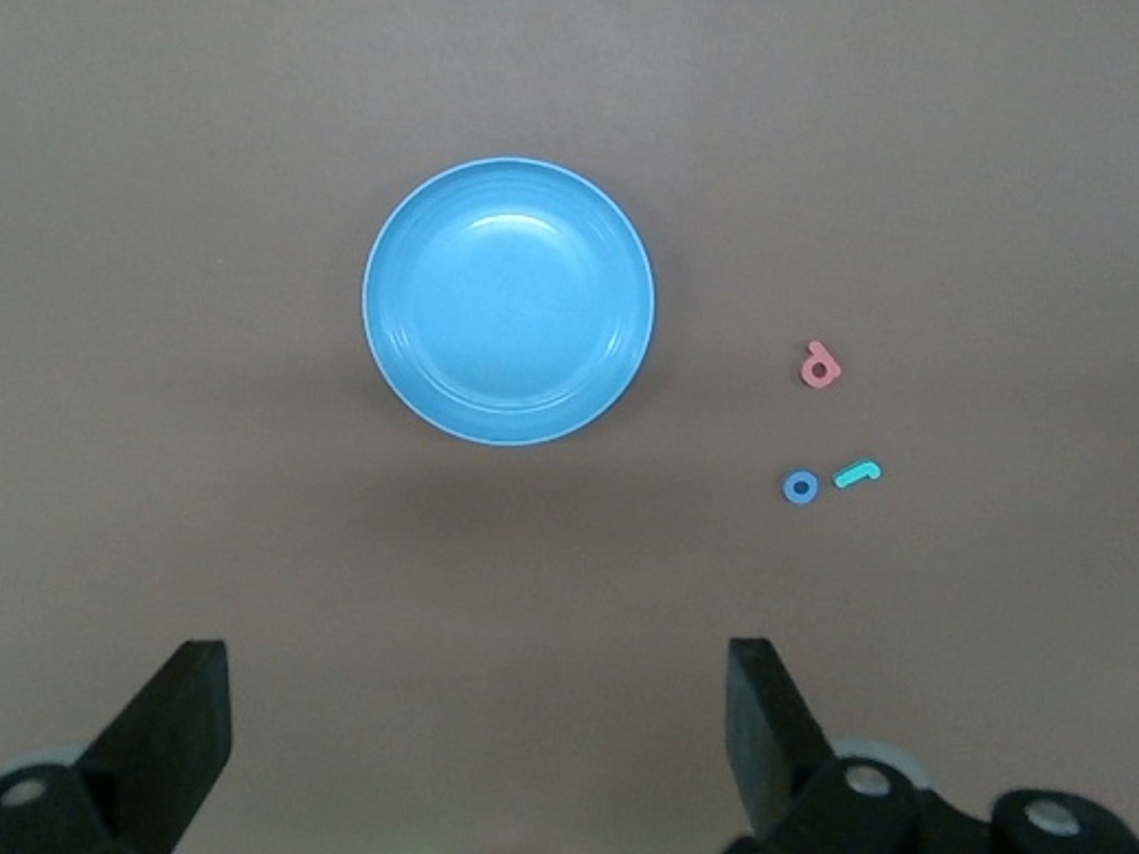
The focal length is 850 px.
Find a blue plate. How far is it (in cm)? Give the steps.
Location: (510, 282)
Edge pixels: (363, 301), (652, 301)
Apparent size = 652 - 363 = 289 px
Actual size: about 19.7 cm
Distance from the camera = focal length * actual size / apparent size = 850 * 19.7 / 289 = 57.9 cm
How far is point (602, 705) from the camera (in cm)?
65.9
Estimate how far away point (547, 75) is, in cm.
57.9
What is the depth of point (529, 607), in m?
0.644
